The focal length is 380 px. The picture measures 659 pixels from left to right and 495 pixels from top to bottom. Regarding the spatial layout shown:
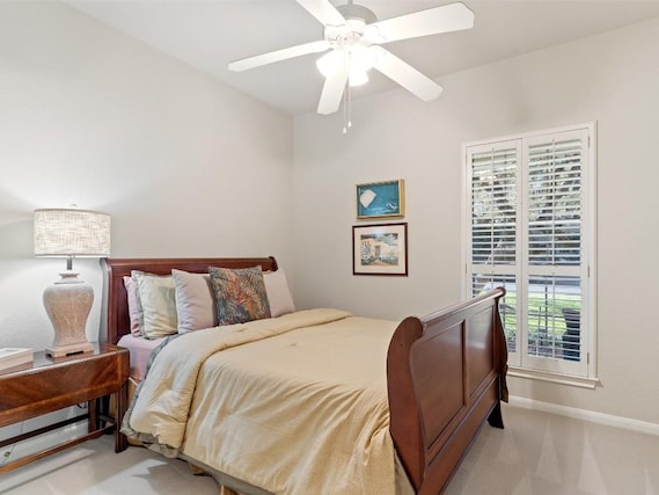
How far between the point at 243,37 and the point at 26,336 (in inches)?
97.3

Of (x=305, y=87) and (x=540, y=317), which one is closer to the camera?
(x=540, y=317)

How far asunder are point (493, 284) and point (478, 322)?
948mm

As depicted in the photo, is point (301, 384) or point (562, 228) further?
point (562, 228)

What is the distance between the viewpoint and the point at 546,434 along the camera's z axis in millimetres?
2492

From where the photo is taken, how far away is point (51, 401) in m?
2.05

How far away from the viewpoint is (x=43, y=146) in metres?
2.46

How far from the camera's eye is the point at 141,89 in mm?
2990

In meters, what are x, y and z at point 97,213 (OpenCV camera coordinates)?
(-1.43, -0.21, 2.38)

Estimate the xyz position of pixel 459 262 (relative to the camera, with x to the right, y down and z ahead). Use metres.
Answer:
(1.15, 0.13, 3.27)

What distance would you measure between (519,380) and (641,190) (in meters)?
1.67

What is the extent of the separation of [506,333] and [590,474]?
44.8 inches

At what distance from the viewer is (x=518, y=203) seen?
2969 mm

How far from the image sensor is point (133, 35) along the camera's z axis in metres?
2.89

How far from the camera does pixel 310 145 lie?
14.0 ft

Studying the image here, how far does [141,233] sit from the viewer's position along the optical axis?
3.00m

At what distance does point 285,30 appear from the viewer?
107 inches

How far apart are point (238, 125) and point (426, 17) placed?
251 cm

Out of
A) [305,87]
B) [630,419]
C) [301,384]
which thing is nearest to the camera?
[301,384]

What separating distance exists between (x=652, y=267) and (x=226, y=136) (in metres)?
3.63

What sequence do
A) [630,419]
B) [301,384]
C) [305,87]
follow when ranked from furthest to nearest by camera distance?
1. [305,87]
2. [630,419]
3. [301,384]

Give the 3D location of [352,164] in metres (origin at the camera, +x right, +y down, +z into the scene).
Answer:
(0.25, -0.88, 3.95)
